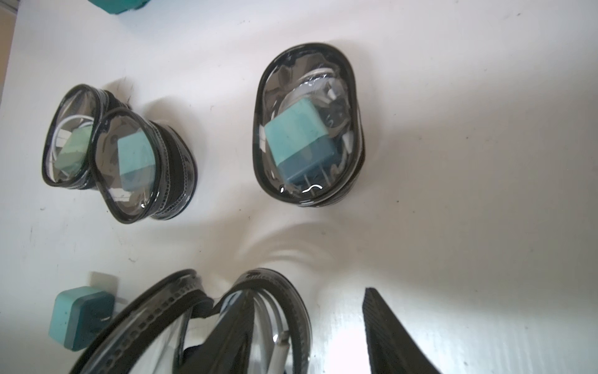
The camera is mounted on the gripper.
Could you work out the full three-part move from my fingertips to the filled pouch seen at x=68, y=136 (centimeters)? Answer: 25.2 cm to the left, 3.0 cm up, 15.4 cm forward
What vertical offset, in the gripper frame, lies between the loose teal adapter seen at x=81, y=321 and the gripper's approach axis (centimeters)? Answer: 10.5 cm down
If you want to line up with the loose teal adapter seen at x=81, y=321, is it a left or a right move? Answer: left
